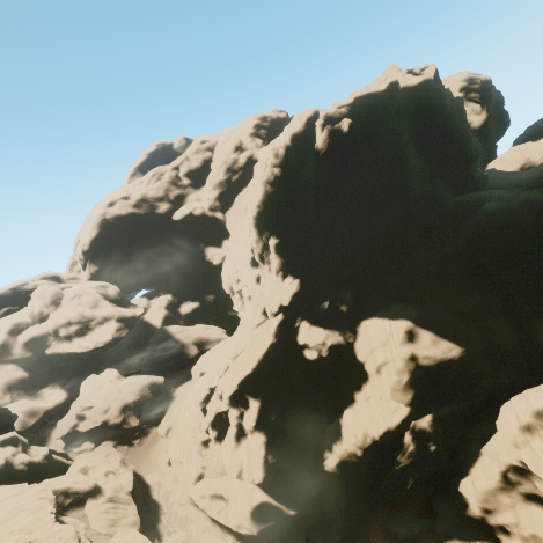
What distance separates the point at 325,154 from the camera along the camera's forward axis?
133 feet

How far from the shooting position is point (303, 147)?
4259cm

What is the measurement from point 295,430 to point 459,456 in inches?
597

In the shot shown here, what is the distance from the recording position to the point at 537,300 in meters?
39.8

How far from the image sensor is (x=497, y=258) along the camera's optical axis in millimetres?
41944

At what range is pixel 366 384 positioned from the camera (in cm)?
3800

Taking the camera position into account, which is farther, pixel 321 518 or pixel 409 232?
pixel 409 232

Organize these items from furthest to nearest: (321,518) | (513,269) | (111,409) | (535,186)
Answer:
(111,409), (535,186), (513,269), (321,518)

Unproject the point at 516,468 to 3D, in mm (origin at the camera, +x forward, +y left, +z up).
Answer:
(28964, -18585, -14844)

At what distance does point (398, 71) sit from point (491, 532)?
57.0 metres

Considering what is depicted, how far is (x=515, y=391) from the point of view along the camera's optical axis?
120 ft

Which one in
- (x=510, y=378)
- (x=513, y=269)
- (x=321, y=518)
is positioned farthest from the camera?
(x=513, y=269)

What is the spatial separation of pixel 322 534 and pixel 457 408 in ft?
60.4

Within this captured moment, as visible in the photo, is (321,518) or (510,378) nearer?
(510,378)

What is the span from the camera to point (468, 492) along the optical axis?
3107 cm

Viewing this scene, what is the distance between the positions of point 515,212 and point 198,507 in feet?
166

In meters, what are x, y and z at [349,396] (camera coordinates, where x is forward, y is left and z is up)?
(39.16, -8.06, -12.92)

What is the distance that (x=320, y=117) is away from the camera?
4178cm

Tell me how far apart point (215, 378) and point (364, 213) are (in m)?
27.8

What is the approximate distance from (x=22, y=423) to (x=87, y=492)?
37084mm

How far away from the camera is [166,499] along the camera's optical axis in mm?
48278

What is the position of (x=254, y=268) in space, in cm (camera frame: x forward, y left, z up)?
(5261, 246, 58)

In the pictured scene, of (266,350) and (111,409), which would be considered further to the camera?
(111,409)
